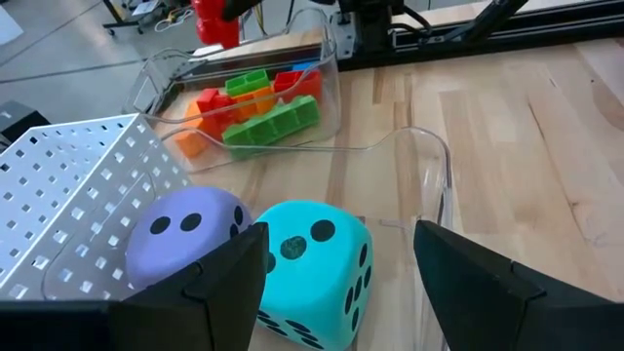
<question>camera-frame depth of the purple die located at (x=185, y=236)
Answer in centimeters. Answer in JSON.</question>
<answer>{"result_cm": 23.3}</answer>
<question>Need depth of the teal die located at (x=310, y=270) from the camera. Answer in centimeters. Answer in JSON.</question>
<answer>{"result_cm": 19.3}</answer>
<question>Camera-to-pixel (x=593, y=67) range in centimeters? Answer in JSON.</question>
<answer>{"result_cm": 37.5}</answer>
